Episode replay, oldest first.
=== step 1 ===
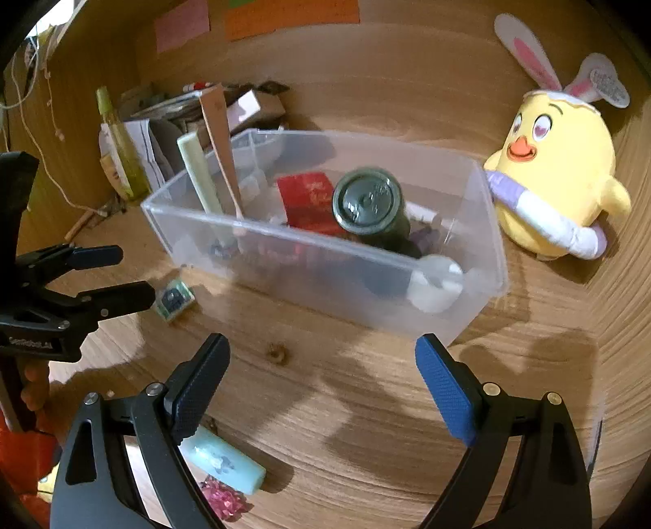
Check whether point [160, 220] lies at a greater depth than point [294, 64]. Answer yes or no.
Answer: No.
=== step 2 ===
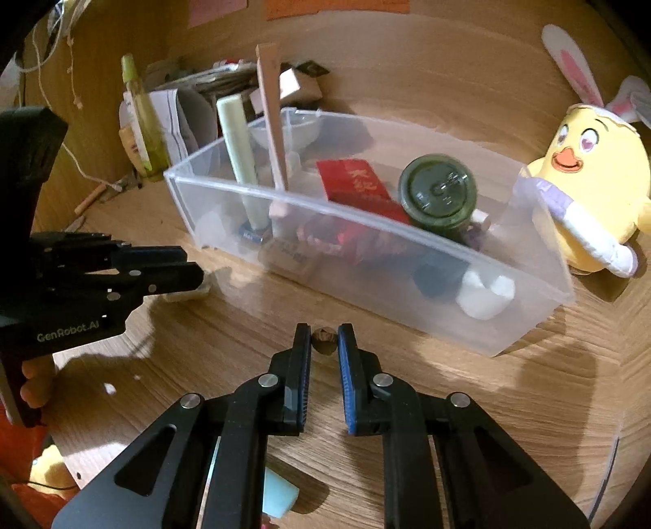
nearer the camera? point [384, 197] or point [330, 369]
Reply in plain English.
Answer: The closer one is point [330, 369].
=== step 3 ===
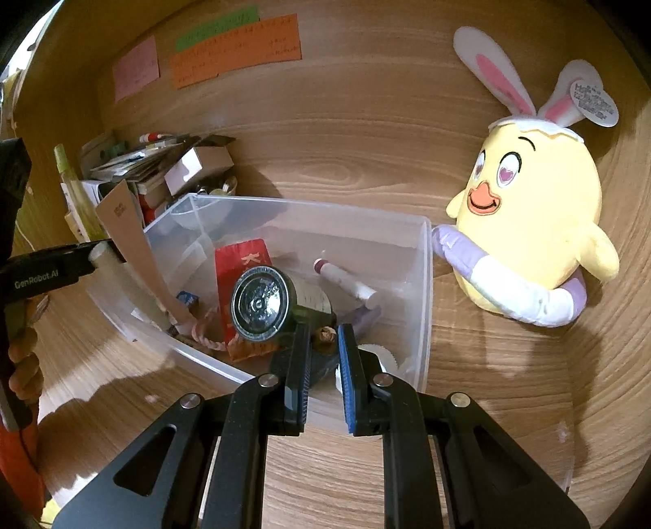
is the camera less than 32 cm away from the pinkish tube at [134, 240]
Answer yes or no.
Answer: Yes.
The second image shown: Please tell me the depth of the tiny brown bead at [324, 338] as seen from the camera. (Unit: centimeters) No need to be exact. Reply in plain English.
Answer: Roughly 12 cm from the viewpoint.
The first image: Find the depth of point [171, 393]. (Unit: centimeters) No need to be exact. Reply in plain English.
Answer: The camera is 6 cm from point [171, 393].
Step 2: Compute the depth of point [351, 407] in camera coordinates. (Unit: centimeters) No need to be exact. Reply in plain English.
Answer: About 7 cm from the camera.
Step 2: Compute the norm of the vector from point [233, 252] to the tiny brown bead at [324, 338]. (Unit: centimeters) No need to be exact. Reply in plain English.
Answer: About 11 cm, straight-line.
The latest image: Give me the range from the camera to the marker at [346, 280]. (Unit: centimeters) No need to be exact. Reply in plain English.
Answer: The marker at [346, 280] sits about 21 cm away.
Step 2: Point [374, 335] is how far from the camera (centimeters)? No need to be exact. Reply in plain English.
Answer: Somewhere near 15 cm.
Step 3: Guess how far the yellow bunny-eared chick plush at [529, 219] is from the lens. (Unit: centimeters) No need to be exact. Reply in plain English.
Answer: Depth: 12 cm.
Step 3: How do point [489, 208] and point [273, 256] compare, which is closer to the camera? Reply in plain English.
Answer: Closer: point [489, 208]
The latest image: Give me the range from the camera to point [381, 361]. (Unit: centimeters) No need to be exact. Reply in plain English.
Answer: Roughly 15 cm.
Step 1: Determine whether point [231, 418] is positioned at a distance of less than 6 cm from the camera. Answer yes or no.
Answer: No.
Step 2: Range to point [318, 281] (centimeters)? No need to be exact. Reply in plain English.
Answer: Around 16 cm.
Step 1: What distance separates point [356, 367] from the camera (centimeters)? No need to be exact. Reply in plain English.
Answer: 15 cm from the camera.
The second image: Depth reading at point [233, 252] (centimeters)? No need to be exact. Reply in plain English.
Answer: About 19 cm.
